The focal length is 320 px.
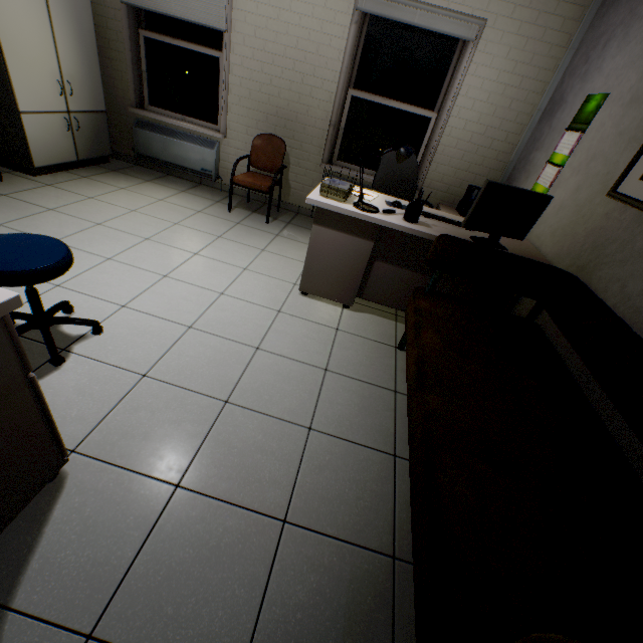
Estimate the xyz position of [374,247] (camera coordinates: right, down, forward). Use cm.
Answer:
(42, -59, 258)

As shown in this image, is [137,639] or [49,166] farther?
[49,166]

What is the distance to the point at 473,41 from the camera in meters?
3.32

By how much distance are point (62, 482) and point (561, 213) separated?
11.6ft

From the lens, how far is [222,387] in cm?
192

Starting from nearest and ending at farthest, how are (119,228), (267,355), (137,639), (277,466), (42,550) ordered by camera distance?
(137,639), (42,550), (277,466), (267,355), (119,228)

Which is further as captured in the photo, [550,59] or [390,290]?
[550,59]

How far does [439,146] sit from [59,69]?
438 centimetres

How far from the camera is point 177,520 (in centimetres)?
133

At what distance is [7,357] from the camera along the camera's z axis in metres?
0.96

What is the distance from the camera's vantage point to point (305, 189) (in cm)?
451

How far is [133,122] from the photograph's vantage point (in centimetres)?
447

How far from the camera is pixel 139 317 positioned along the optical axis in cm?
222

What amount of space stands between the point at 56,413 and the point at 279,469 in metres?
1.12

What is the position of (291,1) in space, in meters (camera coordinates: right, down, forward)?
(-0.32, -3.46, 3.47)

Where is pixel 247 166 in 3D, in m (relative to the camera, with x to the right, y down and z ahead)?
(-0.97, -2.03, 4.20)

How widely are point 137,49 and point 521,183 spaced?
4.90 meters

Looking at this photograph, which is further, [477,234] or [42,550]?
[477,234]

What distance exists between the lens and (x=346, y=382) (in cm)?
218

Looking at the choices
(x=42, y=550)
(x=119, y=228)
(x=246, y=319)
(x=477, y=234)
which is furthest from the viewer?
(x=119, y=228)

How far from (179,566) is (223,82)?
480 centimetres

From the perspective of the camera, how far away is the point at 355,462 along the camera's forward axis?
1720mm

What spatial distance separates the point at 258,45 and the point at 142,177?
224 centimetres
